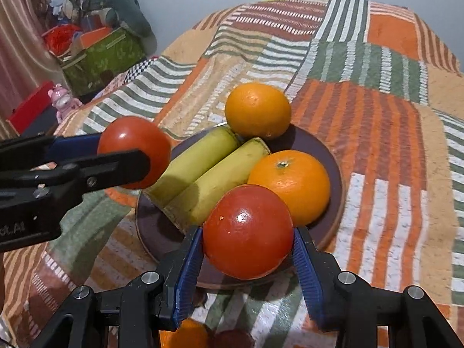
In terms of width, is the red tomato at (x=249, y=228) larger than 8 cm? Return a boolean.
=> False
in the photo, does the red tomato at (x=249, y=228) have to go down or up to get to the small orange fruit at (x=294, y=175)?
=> Up.
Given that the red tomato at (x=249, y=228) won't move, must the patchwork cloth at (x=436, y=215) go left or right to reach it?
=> Left.
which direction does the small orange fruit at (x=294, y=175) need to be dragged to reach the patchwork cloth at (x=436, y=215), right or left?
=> Right.
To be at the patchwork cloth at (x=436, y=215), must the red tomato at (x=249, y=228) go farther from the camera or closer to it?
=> Farther.
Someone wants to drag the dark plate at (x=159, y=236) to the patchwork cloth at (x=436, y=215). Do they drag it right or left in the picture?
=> Right.
